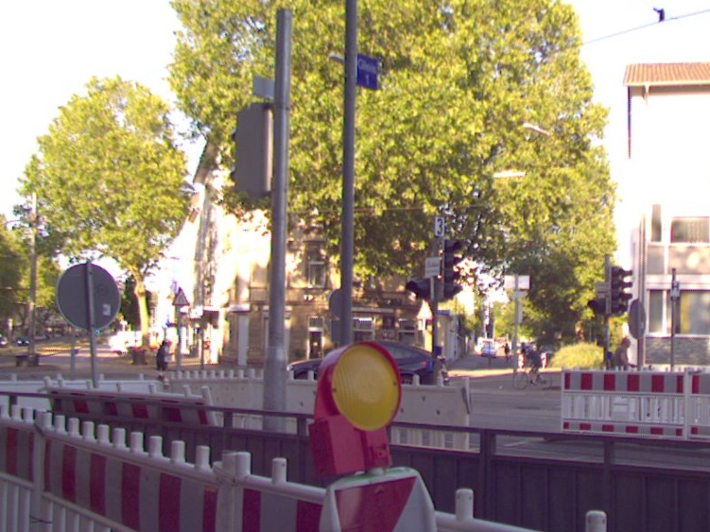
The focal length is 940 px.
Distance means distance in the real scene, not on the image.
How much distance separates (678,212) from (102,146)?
37904mm

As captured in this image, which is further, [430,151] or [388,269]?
[388,269]

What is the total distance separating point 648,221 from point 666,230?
32.3 inches

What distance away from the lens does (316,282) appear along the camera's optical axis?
55771mm

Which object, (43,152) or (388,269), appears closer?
(388,269)

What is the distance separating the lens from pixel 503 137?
4789 centimetres

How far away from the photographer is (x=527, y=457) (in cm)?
1276

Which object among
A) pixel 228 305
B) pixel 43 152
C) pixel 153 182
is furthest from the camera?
pixel 43 152

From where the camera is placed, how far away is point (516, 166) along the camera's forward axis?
4824 cm

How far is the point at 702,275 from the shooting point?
3762 centimetres

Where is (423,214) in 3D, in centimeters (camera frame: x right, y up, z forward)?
(332, 239, 4488)

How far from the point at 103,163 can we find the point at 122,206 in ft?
10.6

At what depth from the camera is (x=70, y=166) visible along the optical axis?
64.5 m

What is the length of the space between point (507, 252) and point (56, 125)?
118 feet

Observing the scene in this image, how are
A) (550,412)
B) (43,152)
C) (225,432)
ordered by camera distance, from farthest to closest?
(43,152)
(550,412)
(225,432)

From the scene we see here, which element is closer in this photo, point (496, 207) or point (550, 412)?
point (550, 412)

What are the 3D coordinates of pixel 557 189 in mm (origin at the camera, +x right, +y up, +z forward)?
(10271, 3772, 47256)

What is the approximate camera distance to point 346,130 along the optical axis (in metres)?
5.94

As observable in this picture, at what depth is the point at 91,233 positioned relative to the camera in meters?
66.5

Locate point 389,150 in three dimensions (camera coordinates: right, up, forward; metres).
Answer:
(1.42, 4.23, 36.28)

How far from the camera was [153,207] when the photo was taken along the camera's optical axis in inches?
2399

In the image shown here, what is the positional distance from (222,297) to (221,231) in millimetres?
5023

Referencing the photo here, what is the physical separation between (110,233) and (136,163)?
15.9 ft
